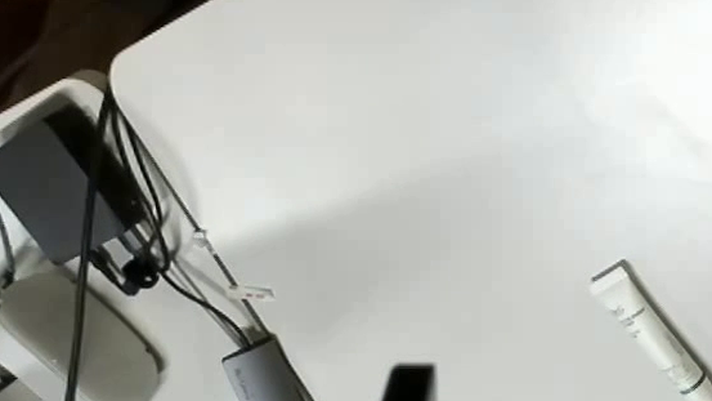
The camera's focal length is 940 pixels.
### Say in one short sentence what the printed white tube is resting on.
The tube is lying on a white tabletop.

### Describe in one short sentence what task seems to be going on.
No clear task is visible; the gripper is above a mostly empty white surface and isn't visibly holding anything.

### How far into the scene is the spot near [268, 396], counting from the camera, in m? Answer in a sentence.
Its depth is about 0.885 m.

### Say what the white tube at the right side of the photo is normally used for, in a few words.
Holding and dispensing a cream or gel

